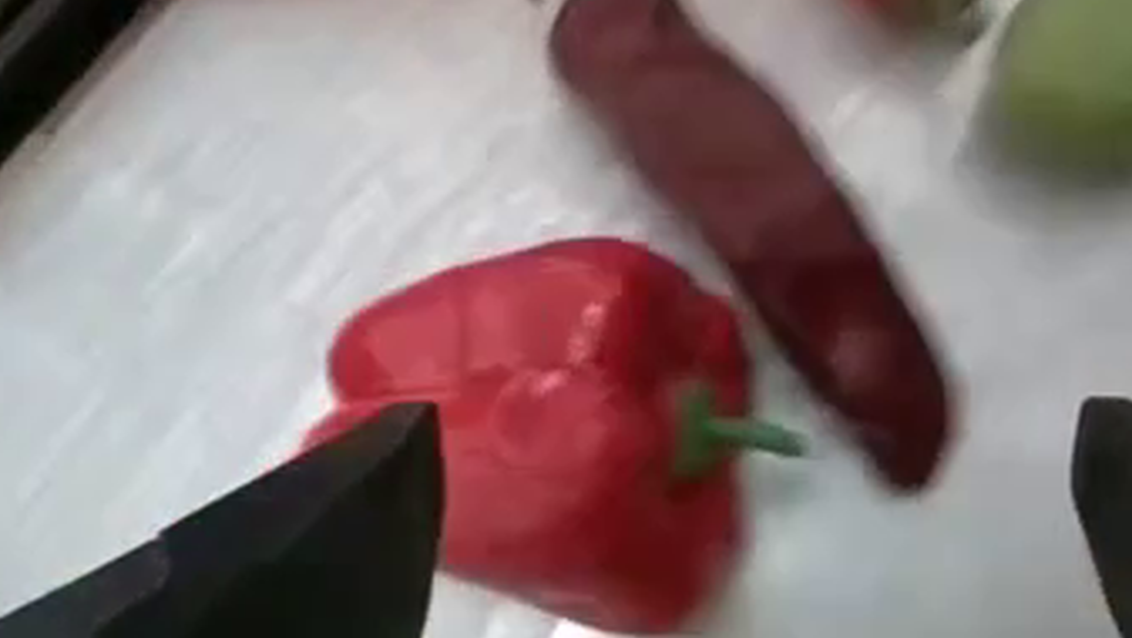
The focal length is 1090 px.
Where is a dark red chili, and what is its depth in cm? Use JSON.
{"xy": [757, 233], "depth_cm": 21.4}
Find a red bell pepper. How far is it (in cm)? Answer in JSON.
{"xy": [552, 431], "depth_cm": 18.0}
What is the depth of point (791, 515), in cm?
22.7
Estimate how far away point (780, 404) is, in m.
0.235
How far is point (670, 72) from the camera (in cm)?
22.7
